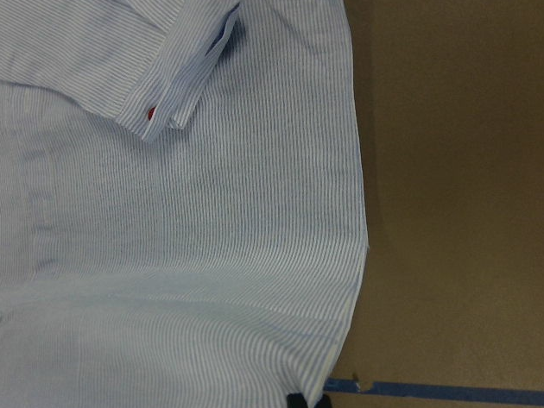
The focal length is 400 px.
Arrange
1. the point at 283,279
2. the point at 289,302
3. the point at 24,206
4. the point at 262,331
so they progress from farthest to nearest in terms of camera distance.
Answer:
the point at 24,206 > the point at 283,279 > the point at 289,302 > the point at 262,331

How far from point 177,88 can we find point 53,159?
13.5 cm

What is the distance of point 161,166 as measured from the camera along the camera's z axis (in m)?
0.30

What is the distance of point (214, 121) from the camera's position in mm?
280

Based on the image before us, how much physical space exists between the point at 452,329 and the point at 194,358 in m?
0.17

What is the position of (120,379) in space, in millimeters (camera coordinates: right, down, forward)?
(-94, 110, 249)

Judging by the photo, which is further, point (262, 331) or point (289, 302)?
point (289, 302)

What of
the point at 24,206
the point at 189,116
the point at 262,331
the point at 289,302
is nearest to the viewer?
the point at 262,331

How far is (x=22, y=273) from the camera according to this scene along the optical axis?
352 millimetres

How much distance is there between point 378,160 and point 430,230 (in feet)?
0.18

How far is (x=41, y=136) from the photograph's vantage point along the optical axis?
12.99 inches

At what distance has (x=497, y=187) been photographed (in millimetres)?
243

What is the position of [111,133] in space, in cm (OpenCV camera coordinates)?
(-12.4, -5.5, 31.0)

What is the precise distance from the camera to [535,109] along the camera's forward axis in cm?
23.1

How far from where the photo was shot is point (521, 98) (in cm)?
23.3

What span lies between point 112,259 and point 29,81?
0.531ft

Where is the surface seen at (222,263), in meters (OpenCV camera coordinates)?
(-0.035, 0.043, 0.285)

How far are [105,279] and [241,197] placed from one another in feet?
0.45

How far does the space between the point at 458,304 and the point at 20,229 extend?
0.35 m

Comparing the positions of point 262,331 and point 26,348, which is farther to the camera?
point 26,348

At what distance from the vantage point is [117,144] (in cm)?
31.0

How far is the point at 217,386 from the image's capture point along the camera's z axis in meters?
0.21
